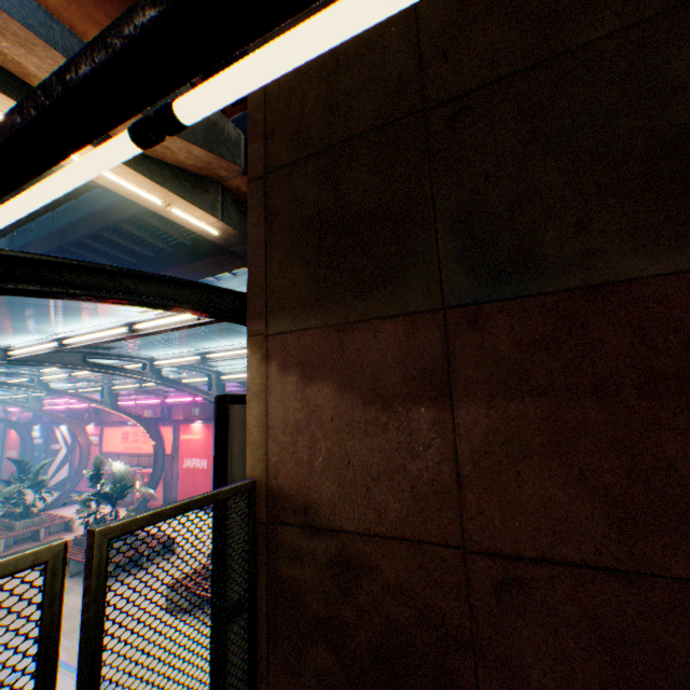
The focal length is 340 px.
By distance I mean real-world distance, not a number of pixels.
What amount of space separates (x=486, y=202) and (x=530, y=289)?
661 mm

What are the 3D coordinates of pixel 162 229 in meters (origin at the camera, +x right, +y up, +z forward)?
(-10.08, 6.39, 19.03)

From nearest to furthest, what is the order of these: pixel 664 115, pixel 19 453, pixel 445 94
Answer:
pixel 664 115
pixel 445 94
pixel 19 453

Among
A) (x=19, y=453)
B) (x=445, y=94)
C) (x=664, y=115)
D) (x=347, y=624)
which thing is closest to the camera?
(x=664, y=115)

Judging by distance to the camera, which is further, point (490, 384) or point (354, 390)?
point (354, 390)

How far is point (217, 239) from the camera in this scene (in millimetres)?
14578

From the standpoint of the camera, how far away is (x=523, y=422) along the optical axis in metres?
2.02

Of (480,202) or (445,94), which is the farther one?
(445,94)

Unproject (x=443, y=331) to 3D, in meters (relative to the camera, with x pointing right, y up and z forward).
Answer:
(0.66, 0.09, 2.29)

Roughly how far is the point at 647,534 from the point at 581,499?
0.96 ft

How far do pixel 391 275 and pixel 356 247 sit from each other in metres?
0.39

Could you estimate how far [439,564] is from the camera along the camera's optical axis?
212 centimetres

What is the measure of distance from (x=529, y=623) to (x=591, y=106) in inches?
118

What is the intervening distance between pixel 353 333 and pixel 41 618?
2158mm

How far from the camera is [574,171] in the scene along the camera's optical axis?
207cm

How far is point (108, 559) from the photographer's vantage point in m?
1.71

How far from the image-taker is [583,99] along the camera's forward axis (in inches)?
82.5

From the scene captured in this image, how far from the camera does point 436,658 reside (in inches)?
81.4

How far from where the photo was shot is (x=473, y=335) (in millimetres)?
2205

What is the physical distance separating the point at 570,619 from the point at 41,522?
2146 centimetres

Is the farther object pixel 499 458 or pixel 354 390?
pixel 354 390

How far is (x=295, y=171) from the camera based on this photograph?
304 cm

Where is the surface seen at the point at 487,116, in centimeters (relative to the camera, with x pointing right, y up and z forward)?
(97, 155, 234)
